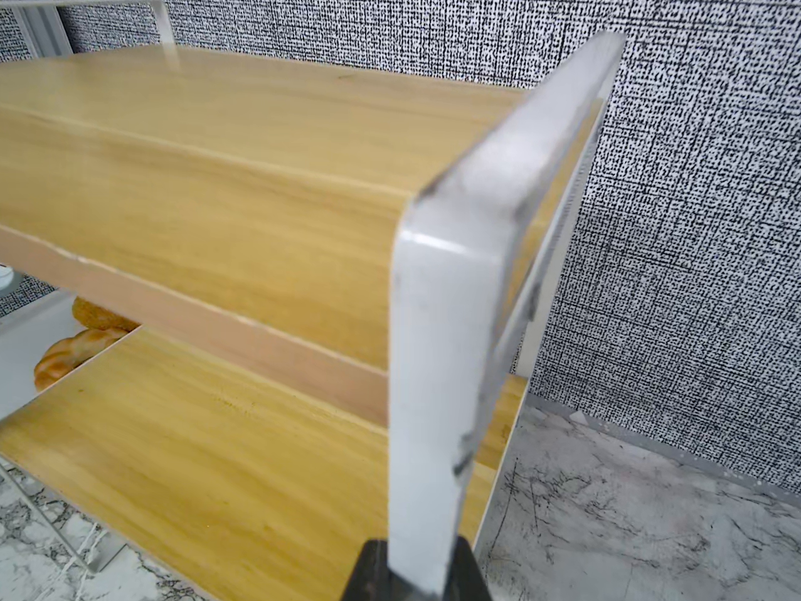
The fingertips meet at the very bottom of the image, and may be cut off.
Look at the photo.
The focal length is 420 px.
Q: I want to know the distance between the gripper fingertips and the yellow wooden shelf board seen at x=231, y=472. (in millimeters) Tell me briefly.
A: Looks like 191 mm.
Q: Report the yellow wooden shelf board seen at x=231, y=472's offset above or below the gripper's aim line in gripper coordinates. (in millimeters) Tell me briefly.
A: Shift 95 mm down.
